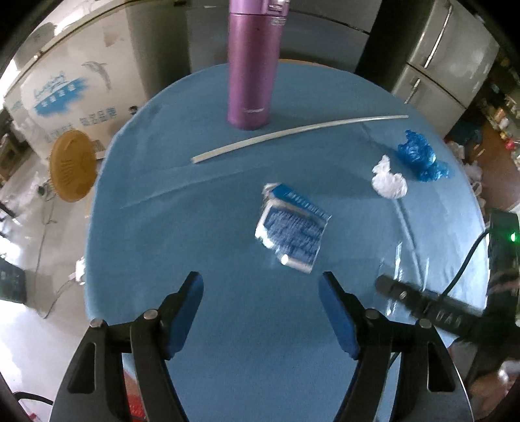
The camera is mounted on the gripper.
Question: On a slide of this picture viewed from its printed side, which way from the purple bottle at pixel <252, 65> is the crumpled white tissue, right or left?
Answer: right

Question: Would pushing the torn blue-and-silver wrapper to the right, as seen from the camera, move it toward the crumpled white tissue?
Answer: yes

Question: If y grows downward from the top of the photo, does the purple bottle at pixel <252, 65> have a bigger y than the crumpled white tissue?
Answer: no

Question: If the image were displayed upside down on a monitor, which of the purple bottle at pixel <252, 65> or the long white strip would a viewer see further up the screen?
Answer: the long white strip

